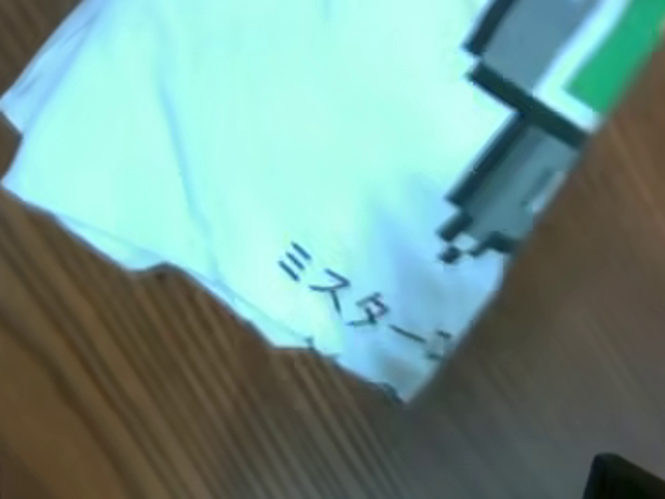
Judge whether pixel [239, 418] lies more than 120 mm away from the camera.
yes
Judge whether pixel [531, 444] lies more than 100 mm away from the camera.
yes
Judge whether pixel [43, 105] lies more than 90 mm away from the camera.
yes
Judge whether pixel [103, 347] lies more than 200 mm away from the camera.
yes
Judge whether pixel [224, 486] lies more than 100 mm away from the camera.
yes
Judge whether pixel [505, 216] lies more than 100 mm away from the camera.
yes
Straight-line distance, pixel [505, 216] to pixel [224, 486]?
166 mm
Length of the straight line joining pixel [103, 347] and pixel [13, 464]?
78 mm
